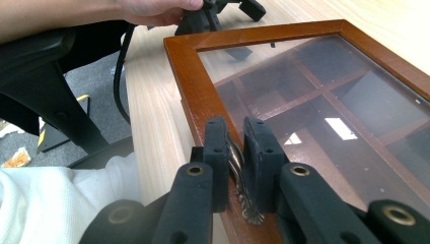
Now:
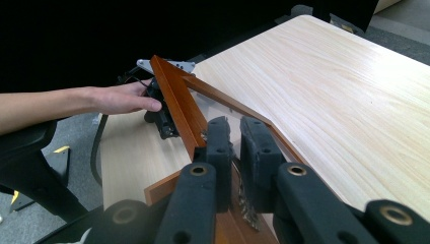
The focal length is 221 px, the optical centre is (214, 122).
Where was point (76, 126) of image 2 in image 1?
[95, 76]
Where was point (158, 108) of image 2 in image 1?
[199, 4]
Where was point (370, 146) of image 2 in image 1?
out of view
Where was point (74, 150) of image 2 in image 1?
[94, 99]
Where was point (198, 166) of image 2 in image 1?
on the gripper
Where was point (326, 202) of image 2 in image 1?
on the gripper
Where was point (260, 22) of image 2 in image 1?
out of view
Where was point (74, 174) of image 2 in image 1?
[94, 121]
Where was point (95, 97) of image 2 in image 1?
out of view
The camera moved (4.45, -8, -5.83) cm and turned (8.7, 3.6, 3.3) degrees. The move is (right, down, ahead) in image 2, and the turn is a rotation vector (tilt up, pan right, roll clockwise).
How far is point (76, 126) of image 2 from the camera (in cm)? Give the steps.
In image 1: (95, 76)
Lens distortion: small
Without the rotation = (95, 76) rotated by (-8.7, -3.6, -3.3) degrees = (77, 117)
Parallax in y = 117 - 126 = -9 px, too small to triangulate
Depth ≈ 174.5 cm
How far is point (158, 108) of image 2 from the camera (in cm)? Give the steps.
In image 1: (199, 4)
Lens distortion: small
Without the rotation = (199, 4) rotated by (-8.7, -3.6, -3.3) degrees = (181, 45)
Parallax in y = 45 - 108 = -63 px
Pixels from centre = 45 - 122 = -77 px
Depth = (focal length × move down - pixels from centre × move ahead) / parallax = (221 × (-8) - (-77) × (-5.83)) / (-63) = (-1768 - 448.91) / (-63) = -2216.91 / (-63) = 35.2 cm
